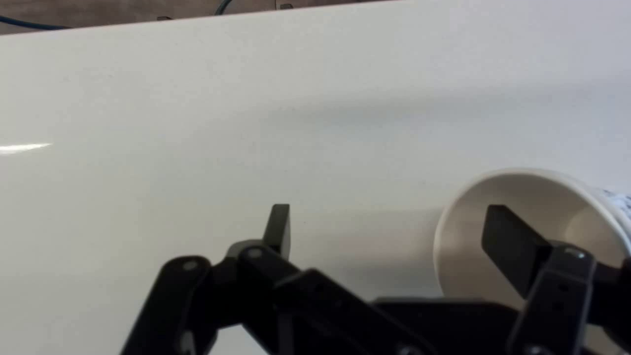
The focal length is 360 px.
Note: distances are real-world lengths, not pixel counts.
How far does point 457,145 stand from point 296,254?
0.130m

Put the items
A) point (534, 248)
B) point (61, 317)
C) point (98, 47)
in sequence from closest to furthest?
point (534, 248), point (98, 47), point (61, 317)

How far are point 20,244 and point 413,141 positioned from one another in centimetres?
28.8

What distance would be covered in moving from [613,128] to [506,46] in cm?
8.5

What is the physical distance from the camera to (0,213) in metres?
0.257

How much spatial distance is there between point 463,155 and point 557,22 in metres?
0.089

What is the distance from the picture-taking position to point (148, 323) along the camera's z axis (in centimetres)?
8.5

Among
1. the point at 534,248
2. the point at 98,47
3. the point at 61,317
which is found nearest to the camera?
the point at 534,248

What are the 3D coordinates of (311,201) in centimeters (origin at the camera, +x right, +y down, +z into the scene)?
(-0.4, 1.5, 24.3)

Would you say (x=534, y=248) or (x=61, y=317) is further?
(x=61, y=317)

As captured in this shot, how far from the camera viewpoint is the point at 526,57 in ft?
0.697

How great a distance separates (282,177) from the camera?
23.9cm

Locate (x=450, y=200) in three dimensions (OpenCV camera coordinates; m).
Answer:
(0.086, 0.014, 0.234)

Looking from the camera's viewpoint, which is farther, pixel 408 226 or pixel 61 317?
pixel 61 317

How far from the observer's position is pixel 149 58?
0.734 feet

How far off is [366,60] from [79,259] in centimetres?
24.6

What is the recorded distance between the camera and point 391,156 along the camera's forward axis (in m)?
0.232

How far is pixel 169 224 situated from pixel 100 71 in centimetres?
10.8

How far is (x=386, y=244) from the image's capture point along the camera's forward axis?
0.249 metres

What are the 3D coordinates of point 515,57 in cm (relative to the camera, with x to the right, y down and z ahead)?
(11.6, -7.1, 21.3)

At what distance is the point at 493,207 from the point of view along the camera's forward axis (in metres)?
0.153

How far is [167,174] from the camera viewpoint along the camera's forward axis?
24.3cm
